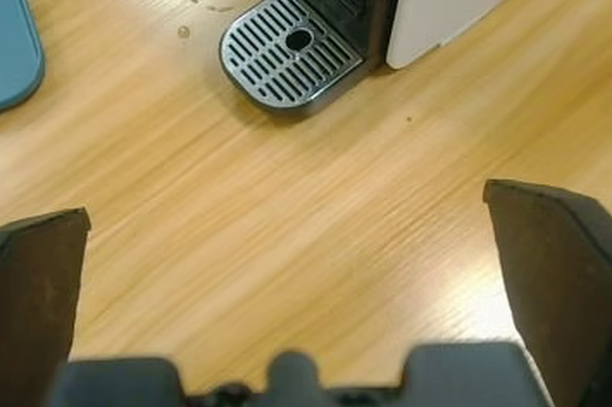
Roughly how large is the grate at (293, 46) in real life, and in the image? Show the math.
Actual size ≈ 7.4 cm
Endpoints: (246, 93), (321, 19)
Apparent size = √((321 − 246)² + (93 − 19)²) = 105 px
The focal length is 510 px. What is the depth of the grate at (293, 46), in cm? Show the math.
Depth = focal length × actual size ÷ apparent size = 510 × 7.4 ÷ 105 = 35.9 cm
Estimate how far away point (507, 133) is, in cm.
34.7
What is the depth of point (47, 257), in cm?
10.6
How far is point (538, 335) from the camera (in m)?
0.101
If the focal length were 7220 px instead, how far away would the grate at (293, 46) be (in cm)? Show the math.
Depth = focal length × actual size ÷ apparent size = 7220 × 7.4 ÷ 105 = 508.8 cm
